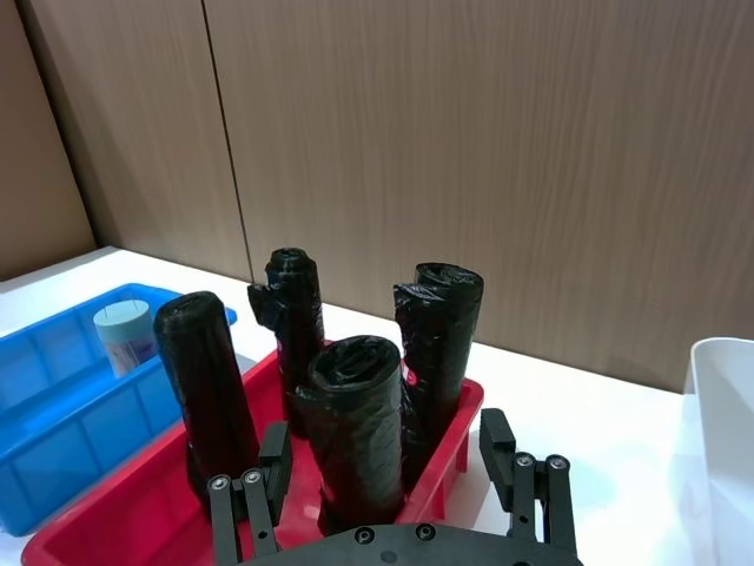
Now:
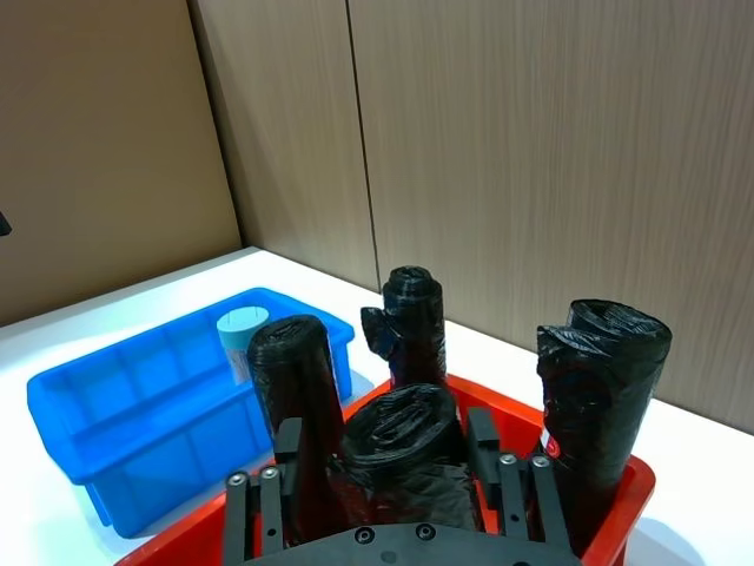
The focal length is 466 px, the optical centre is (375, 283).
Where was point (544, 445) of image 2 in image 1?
[405, 377]
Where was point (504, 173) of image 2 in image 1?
[361, 169]
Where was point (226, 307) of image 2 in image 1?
[98, 304]
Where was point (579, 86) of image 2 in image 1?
[415, 98]
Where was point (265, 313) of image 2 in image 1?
[145, 304]
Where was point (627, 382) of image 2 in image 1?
[457, 318]
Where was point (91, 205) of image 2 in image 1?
out of view
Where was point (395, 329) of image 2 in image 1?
[280, 301]
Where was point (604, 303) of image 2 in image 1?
[440, 265]
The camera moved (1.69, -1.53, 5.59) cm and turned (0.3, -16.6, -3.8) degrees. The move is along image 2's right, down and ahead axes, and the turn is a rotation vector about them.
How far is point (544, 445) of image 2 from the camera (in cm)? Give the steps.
Match in image 1: (405, 377)
Lens distortion: small
Without the rotation = (405, 377) rotated by (-0.3, 16.6, 3.8) degrees = (540, 392)
Shift in y = 392 - 445 = -53 px
Pixels from centre = 392 - 283 = 109 px
Depth = (focal length * move down - pixels from centre * move ahead) / shift = (466 * (-1.53) - 109 * 5.59) / (-53) = (-712.98 - 609.31) / (-53) = -1322.29 / (-53) = 24.9 cm
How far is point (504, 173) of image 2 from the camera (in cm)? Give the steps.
Match in image 1: (361, 169)
Lens distortion: small
Without the rotation = (361, 169) rotated by (-0.3, 16.6, 3.8) degrees = (507, 171)
Shift in x = 507 - 504 = 3 px, too small to triangulate
Depth ~ 44.7 cm
